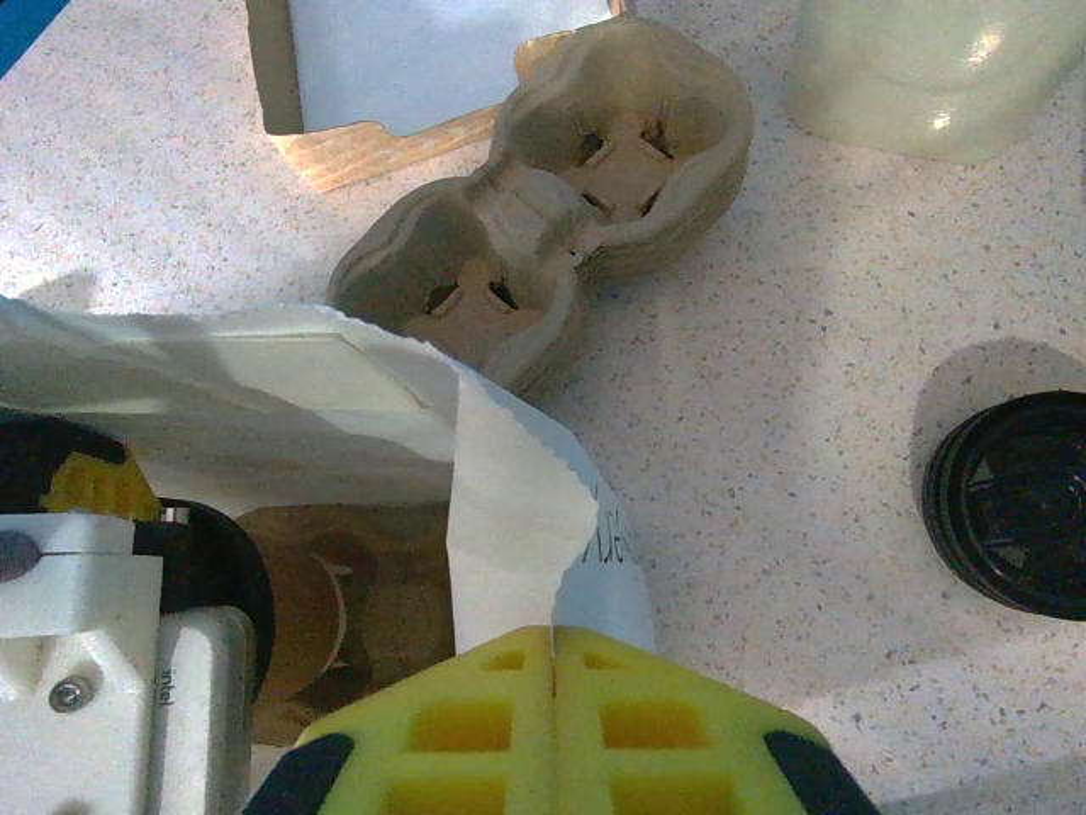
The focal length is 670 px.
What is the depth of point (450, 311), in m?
0.34
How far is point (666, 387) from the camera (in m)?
0.34
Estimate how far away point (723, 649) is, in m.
0.31
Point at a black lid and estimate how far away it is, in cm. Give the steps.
Position in the image: (1005, 479)
Edge pixels: (1003, 404), (1003, 601)
Span in the image = 601 - 404 = 197 px
Real span ~ 8.0 cm
Depth = focal length * real span / span in the image = 670 * 8.0 / 197 = 27.2 cm
